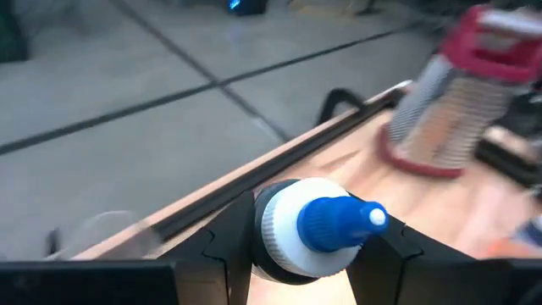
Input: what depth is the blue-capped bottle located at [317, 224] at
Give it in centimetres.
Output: Close to 6.9 centimetres.
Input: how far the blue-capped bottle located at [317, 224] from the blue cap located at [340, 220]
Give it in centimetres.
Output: Roughly 0.7 centimetres.
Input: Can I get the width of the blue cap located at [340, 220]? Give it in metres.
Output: About 0.012 metres, judging by the image.
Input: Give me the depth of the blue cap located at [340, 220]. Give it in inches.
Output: I'd estimate 2.5 inches.
